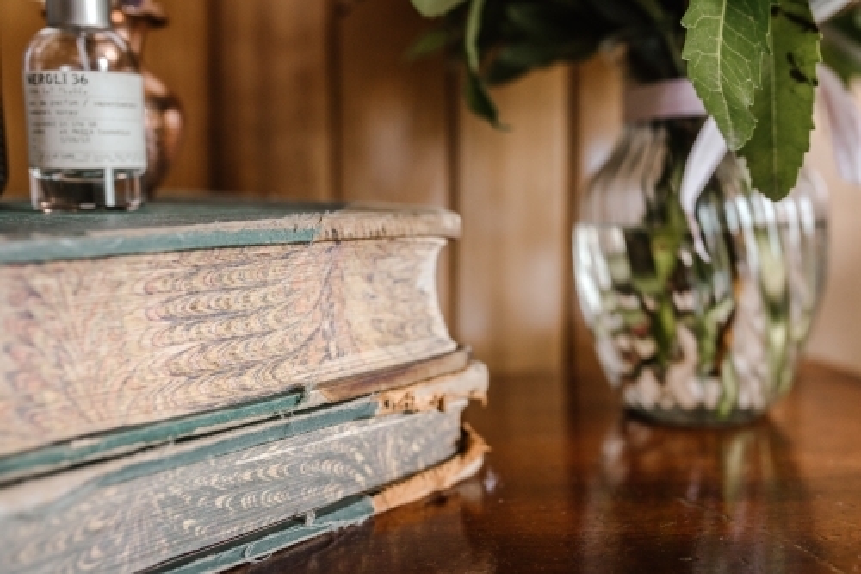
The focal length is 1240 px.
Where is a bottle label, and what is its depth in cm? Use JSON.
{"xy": [85, 119], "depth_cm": 48.5}
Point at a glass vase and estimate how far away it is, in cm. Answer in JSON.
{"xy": [694, 299], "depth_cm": 56.3}
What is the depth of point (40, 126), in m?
0.488
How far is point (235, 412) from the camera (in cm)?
43.3
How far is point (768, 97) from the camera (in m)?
0.492
